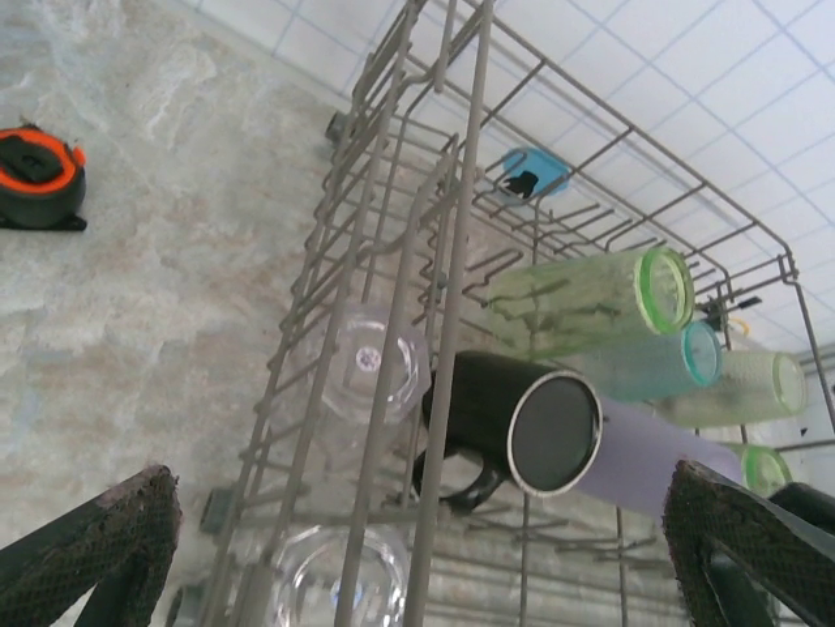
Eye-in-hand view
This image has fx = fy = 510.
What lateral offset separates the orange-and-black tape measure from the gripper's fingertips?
8.8 inches left
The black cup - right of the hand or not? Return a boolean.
true
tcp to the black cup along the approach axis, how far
roughly 6.8 inches
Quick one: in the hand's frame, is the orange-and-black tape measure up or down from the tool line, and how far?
0.5 inches up
